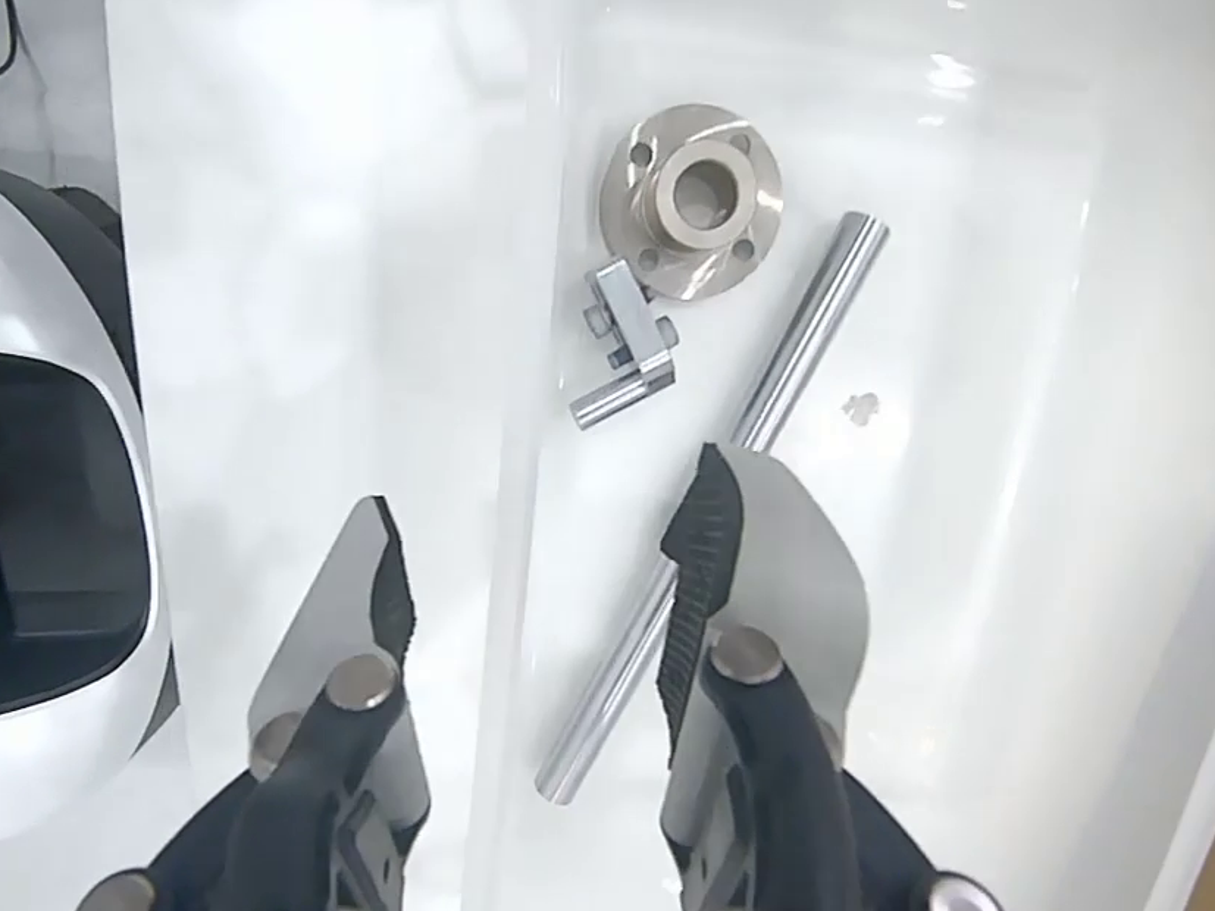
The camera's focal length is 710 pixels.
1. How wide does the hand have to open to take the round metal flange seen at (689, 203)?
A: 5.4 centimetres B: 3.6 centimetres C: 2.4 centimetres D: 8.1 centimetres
A
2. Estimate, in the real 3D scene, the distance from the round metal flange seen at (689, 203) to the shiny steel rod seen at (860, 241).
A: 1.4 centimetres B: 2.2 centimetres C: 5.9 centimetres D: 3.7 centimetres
C
